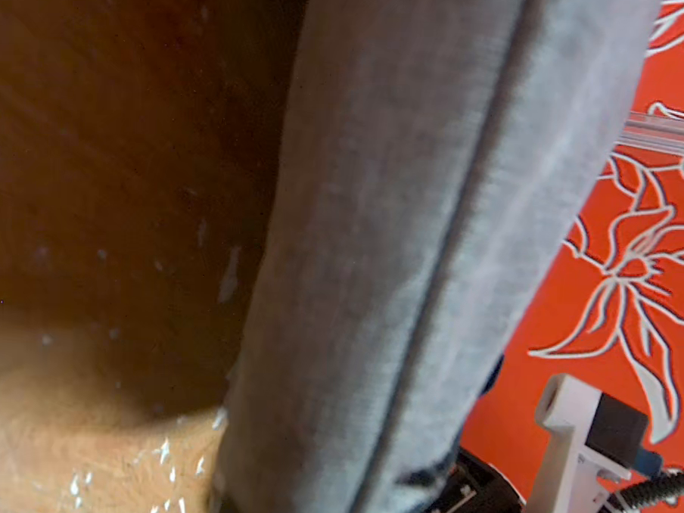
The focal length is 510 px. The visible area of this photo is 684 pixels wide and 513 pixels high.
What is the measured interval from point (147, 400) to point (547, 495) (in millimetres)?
261

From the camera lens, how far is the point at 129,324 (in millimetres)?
131

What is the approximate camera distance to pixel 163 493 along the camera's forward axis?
0.169 m

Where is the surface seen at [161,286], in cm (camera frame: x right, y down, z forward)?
(-5.1, 0.8, 13.8)

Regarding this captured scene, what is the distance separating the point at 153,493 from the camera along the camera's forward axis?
165 mm

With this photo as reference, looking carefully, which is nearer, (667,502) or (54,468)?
(54,468)

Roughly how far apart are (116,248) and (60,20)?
0.168 feet

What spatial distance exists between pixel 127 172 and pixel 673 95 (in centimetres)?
86.4

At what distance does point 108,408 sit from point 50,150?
71 millimetres

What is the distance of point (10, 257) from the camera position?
93mm

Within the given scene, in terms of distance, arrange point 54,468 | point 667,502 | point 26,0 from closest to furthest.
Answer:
point 26,0 → point 54,468 → point 667,502

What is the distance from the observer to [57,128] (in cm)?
9.5

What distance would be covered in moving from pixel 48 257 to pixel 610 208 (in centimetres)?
87.0

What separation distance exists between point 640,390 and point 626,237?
0.201 m

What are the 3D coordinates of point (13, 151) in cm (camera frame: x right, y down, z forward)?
(-6.4, -1.9, 8.8)

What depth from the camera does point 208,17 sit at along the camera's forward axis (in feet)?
0.407

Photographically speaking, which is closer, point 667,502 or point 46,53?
point 46,53

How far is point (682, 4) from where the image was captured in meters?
0.655

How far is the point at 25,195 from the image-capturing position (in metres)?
0.093

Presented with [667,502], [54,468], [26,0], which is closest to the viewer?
[26,0]

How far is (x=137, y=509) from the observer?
159 mm

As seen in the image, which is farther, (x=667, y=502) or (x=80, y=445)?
(x=667, y=502)

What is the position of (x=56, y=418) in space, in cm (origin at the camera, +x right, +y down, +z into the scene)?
(-7.1, 3.8, 11.7)
